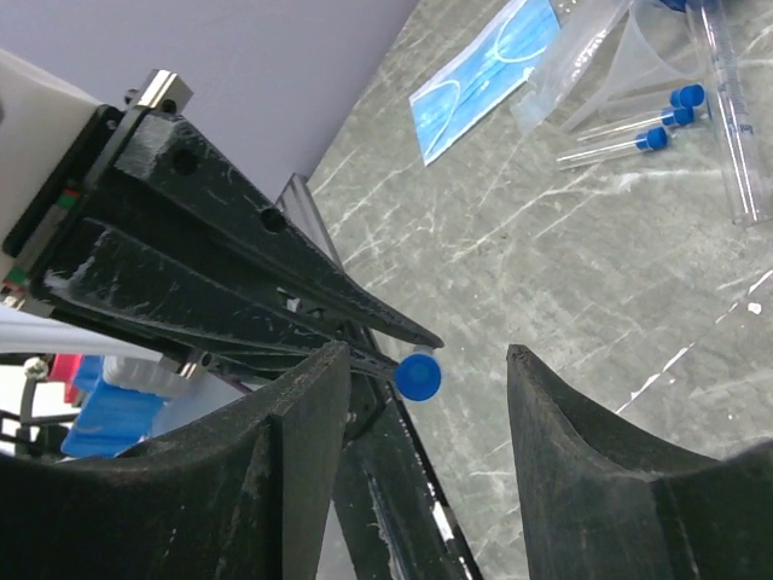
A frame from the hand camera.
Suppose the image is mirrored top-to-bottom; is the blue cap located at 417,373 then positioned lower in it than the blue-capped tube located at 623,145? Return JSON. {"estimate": "no"}
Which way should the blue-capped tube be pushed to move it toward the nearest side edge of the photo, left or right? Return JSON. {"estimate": "right"}
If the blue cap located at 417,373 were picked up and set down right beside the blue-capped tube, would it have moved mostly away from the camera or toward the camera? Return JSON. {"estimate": "away from the camera"}
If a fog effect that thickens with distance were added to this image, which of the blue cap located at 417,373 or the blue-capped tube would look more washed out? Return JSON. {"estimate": "the blue-capped tube"}
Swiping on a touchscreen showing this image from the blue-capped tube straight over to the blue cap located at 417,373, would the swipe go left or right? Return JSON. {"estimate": "left"}
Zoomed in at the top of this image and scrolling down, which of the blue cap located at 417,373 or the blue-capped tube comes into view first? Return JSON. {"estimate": "the blue-capped tube"}
